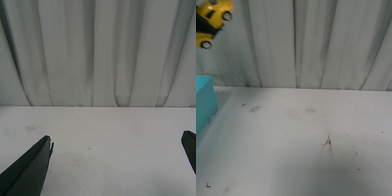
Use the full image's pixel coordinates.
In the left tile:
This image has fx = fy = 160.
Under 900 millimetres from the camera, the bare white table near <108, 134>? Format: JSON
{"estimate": true}
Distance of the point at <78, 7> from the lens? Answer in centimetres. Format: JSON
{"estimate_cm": 41.3}
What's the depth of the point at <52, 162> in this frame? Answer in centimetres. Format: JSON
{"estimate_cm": 39.4}
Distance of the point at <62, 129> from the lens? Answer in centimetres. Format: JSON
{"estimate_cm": 49.9}
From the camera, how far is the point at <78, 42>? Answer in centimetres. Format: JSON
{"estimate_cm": 46.1}
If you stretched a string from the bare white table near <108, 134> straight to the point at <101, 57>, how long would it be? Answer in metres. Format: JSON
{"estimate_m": 0.228}
